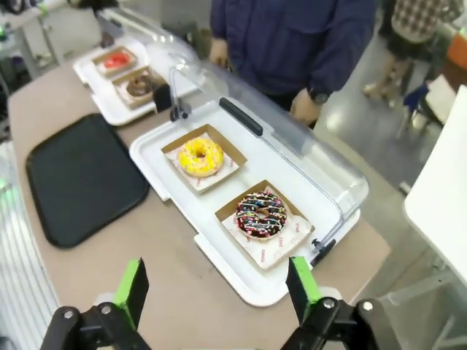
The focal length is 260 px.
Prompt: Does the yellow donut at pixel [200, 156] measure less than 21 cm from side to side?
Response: yes

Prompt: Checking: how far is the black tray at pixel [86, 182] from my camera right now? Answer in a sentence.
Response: The camera is 53.3 cm from the black tray at pixel [86, 182].

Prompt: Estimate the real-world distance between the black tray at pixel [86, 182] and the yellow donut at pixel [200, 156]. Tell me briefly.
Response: 26.9 cm or so.

